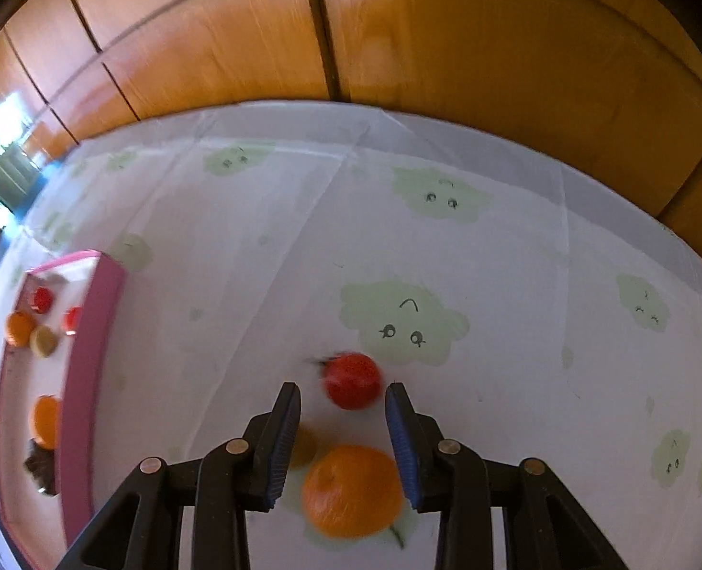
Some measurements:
### What's the range from the camera to the spot at pixel 296,100?
26 centimeters.

### What's the camera's distance to the tabletop at 515,275?
15 centimeters.

### How far away from the viewer does the spot at pixel 436,490 sit?
6 centimeters.

